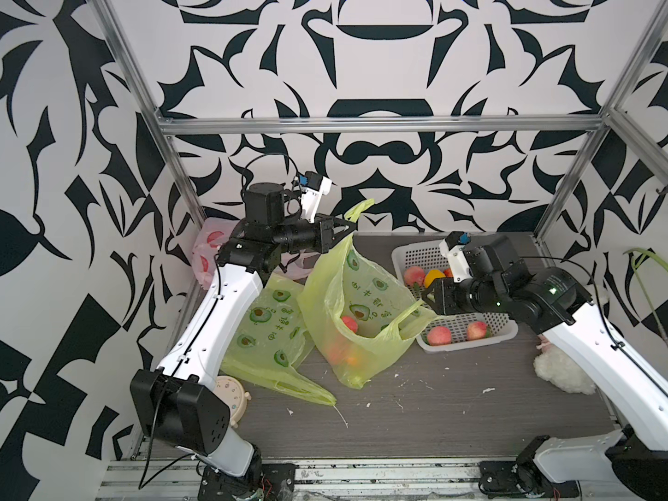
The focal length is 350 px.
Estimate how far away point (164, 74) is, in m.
0.859
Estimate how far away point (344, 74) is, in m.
0.867
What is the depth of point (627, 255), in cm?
87.0
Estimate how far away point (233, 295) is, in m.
0.499
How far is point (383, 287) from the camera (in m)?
0.771
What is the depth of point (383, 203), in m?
1.165
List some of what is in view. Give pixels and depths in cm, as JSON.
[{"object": "aluminium frame bar", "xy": [166, 123], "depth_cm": 93.0}, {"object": "peach back basket", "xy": [477, 329], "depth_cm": 92.5}]
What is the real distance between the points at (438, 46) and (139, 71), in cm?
71.9
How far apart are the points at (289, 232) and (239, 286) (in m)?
0.158
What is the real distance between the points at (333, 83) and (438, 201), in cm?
49.9
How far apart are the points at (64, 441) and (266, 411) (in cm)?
38.2
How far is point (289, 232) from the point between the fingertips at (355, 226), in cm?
15.1
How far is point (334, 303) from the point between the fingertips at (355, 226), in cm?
16.8
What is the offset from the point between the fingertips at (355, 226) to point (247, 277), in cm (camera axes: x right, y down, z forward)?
-15.7, 10.1, -20.3
